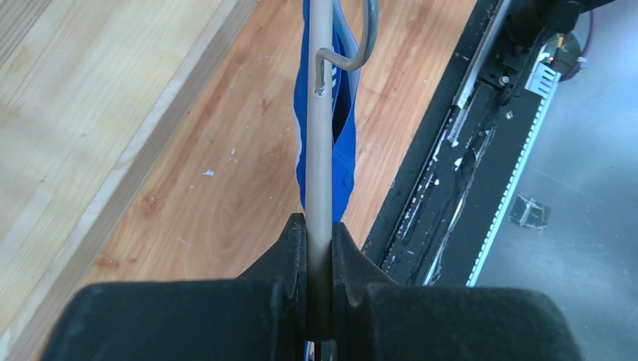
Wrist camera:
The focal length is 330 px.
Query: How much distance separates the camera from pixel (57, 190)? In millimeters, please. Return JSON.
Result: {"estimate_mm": 395}
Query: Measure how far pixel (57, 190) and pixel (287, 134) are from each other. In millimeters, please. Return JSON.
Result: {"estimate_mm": 291}
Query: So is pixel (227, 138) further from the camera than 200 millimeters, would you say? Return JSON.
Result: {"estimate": true}
